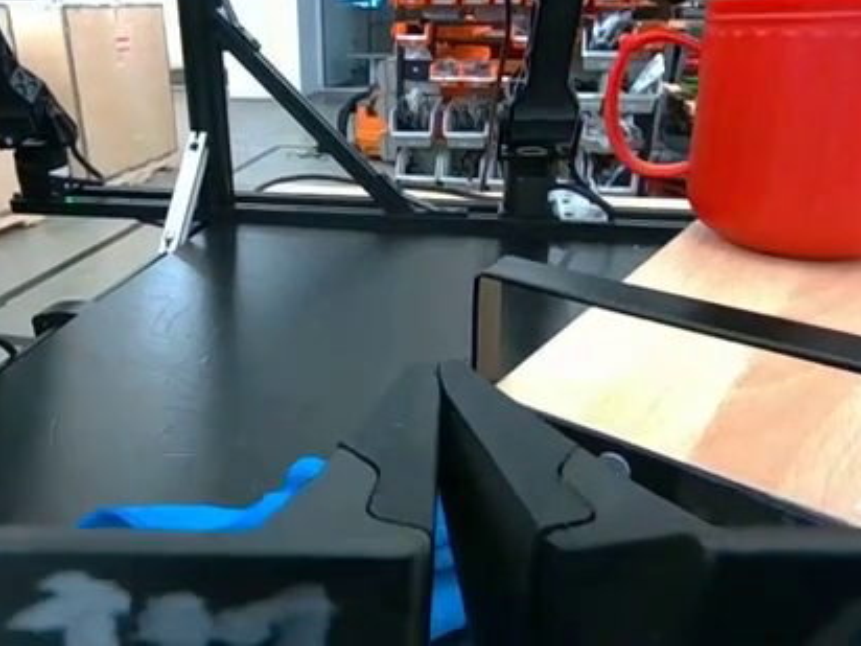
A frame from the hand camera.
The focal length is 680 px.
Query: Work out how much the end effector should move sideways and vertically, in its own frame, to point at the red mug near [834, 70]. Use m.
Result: Move the gripper 0.141 metres to the right and 0.041 metres up.
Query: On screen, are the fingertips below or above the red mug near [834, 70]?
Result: The fingertips appear below the red mug near [834, 70] in the shot.
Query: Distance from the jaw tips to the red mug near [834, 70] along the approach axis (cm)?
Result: About 12.9 centimetres.
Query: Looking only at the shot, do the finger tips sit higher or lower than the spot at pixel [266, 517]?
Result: The finger tips are higher in the shot.
